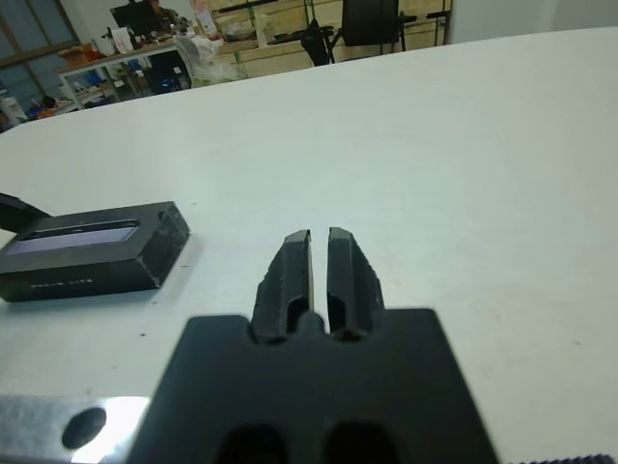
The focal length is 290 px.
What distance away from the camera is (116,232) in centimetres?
17.7

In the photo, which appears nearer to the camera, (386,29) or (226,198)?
(226,198)

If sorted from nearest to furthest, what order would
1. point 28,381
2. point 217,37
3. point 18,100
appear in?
1. point 28,381
2. point 217,37
3. point 18,100

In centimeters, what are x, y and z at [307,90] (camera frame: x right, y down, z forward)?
(-1.8, -25.3, 45.9)

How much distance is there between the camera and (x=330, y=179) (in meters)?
0.232

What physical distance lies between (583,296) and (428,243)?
7.0 cm

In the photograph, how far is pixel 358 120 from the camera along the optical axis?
321mm

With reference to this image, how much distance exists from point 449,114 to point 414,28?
2.588m

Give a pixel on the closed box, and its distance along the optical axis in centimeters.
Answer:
(92, 249), 16.7 centimeters

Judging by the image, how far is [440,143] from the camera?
24.8 cm

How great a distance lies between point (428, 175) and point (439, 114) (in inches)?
4.96

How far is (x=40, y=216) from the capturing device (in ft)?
0.686

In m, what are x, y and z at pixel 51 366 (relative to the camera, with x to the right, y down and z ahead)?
(-0.130, 0.058, 0.136)

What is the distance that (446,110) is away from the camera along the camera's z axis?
303 mm

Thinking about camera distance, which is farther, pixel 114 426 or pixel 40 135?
pixel 40 135

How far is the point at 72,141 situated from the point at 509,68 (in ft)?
2.205

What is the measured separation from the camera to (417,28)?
223.5 cm

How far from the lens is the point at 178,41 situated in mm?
2303
